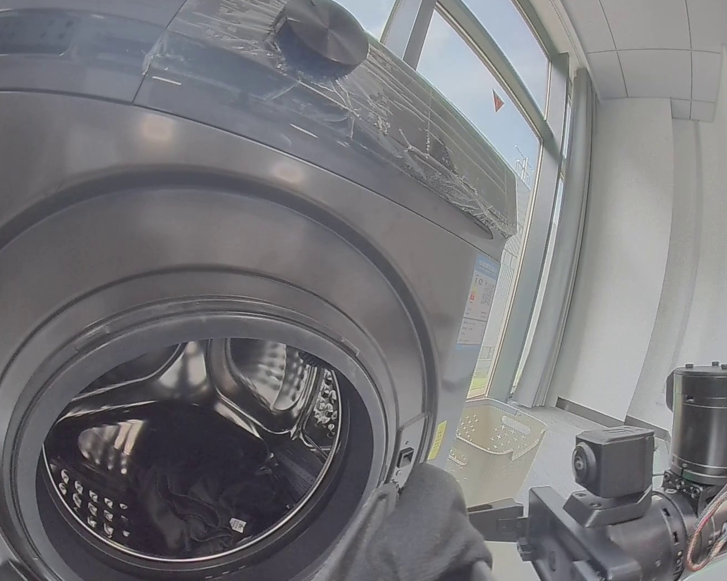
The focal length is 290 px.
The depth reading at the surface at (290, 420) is 0.5 meters.
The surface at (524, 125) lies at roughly 1.6 meters from the camera.
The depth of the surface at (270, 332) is 0.2 meters.
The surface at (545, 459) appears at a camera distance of 1.1 meters.
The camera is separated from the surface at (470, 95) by 1.2 meters.
